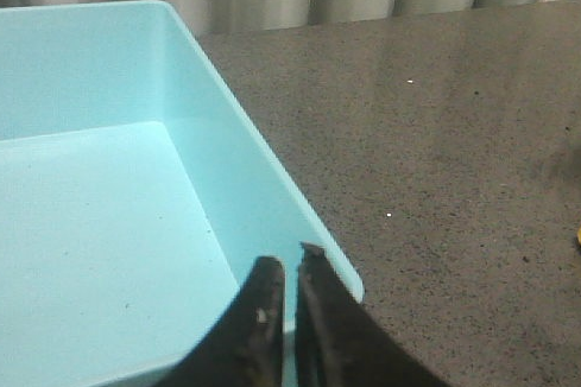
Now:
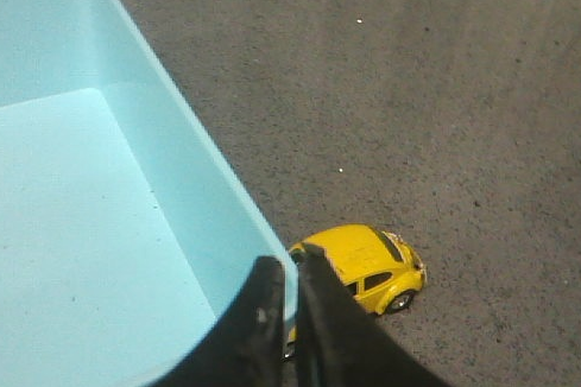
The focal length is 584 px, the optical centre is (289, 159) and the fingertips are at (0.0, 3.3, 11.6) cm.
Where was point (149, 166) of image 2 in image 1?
[205, 194]
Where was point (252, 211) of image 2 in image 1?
[320, 232]
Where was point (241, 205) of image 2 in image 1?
[307, 226]
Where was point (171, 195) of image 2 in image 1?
[226, 220]
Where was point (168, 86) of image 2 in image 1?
[238, 113]
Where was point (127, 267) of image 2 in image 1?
[179, 282]
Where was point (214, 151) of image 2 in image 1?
[282, 172]
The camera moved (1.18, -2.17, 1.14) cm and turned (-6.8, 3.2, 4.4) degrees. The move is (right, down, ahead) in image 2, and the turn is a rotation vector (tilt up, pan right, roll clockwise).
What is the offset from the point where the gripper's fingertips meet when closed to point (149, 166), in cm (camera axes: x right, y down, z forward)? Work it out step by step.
Match in image 1: (205, 194)
Lens distortion: small
With the camera's turn undone = (205, 194) rotated by (6.8, -3.2, -4.4) degrees = (172, 132)
Parallax in y = 132 - 166 = -34 px
Pixels from centre = 132 - 159 = -27 px
Depth = (focal length * move down - pixels from centre * move ahead) / parallax = (584 * (-2.17) - (-27) * 1.14) / (-34) = (-1267.28 - (-30.78)) / (-34) = -1236.5 / (-34) = 36.4 cm
Right of the camera = (x - centre x) * depth / focal length = (149 - 289) * 36.4 / 584 = -8.7 cm
Down from the camera = (y - centre y) * depth / focal length = (166 - 159) * 36.4 / 584 = 0.4 cm
From the fingertips = (right, down, depth) - fingertips = (-8.7, 0.4, 36.4) - (0.0, 3.3, 11.6) = (-8.7, -2.9, 24.8) cm
Is that point where the fingertips would close? no
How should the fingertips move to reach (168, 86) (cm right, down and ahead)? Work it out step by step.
Match in image 1: (238, 113)
Lens distortion: small
With the camera's turn undone = (238, 113) rotated by (6.8, -3.2, -4.4) degrees = (198, 47)
Parallax in y = 47 - 86 = -39 px
Pixels from centre = 47 - 159 = -112 px
Depth = (focal length * move down - pixels from centre * move ahead) / parallax = (584 * (-2.17) - (-112) * 1.14) / (-39) = (-1267.28 - (-127.68)) / (-39) = -1139.6 / (-39) = 29.2 cm
Right of the camera = (x - centre x) * depth / focal length = (168 - 289) * 29.2 / 584 = -6.0 cm
Down from the camera = (y - centre y) * depth / focal length = (86 - 159) * 29.2 / 584 = -3.6 cm
From the fingertips = (right, down, depth) - fingertips = (-6.0, -3.6, 29.2) - (0.0, 3.3, 11.6) = (-6.0, -6.9, 17.6) cm
Is that point where the fingertips would close? no
